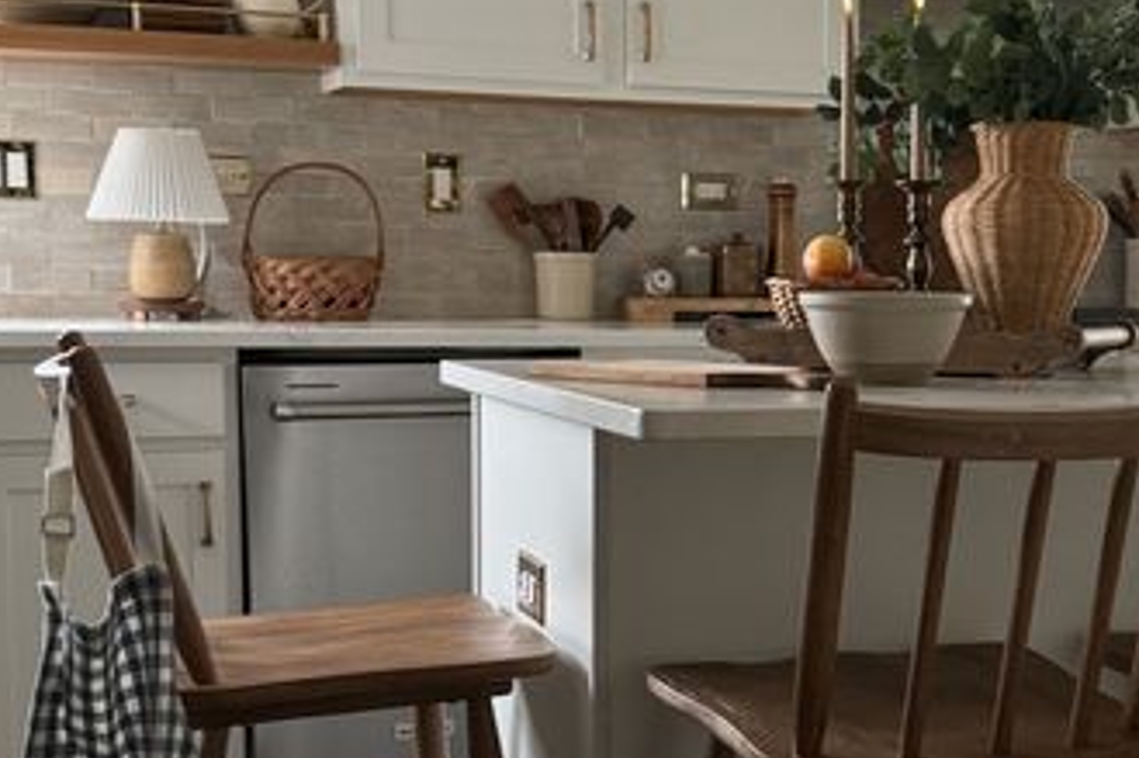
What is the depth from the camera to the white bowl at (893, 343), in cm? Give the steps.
Opposite edges: (802, 312), (967, 312)
True size across the line of sight ≈ 18.3 cm
Size in pixels = 967 - 802 = 165 px
Focal length ≈ 1930 px
Depth = focal length · true size / size in pixels = 1930 · 18.3 / 165 = 214.1 cm
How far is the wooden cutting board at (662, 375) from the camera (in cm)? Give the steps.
Opposite edges: (531, 371), (823, 379)
True size across the line of sight ≈ 36.1 cm
Size in pixels = √((823 - 531)² + (379 - 371)²) = 292 px
Depth = focal length · true size / size in pixels = 1930 · 36.1 / 292 = 238.6 cm
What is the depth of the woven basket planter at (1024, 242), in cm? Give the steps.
Opposite edges: (1026, 123), (1026, 336)
True size across the line of sight ≈ 26.7 cm
Size in pixels = 336 - 123 = 213 px
Depth = focal length · true size / size in pixels = 1930 · 26.7 / 213 = 241.9 cm
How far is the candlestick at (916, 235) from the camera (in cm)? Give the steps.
Opposite edges: (918, 178), (917, 291)
True size across the line of sight ≈ 14.3 cm
Size in pixels = √((918 - 917)² + (291 - 178)²) = 113 px
Depth = focal length · true size / size in pixels = 1930 · 14.3 / 113 = 244.2 cm
